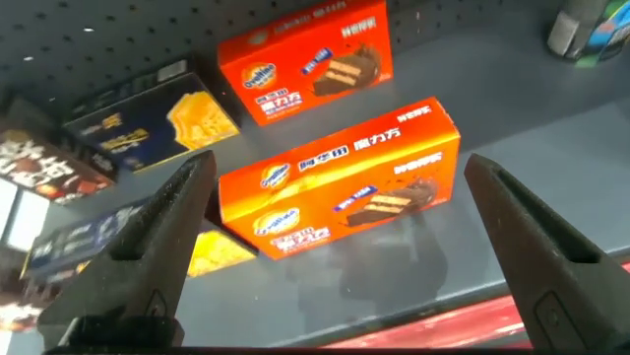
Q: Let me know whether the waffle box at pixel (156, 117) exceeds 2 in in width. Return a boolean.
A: True
